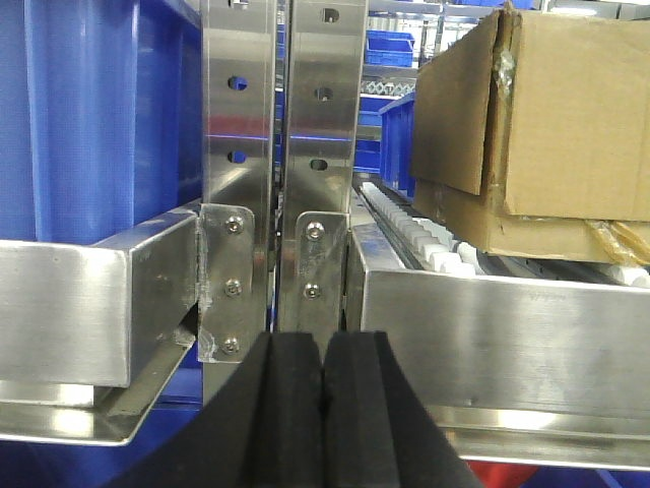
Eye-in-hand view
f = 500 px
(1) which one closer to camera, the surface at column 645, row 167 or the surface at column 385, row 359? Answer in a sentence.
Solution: The surface at column 385, row 359 is closer to the camera.
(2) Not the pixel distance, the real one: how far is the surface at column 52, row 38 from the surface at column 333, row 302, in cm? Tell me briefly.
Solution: 23.8cm or so.
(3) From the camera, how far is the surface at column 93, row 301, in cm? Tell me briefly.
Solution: 23.8cm, roughly.
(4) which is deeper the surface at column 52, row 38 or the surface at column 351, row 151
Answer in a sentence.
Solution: The surface at column 351, row 151 is farther.
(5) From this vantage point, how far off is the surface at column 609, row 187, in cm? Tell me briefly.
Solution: Somewhere near 35.3cm.
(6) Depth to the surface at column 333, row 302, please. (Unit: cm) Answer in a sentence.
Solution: The camera is 36.6cm from the surface at column 333, row 302.
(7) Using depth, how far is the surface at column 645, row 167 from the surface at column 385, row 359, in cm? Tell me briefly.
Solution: Best guess: 33.7cm.
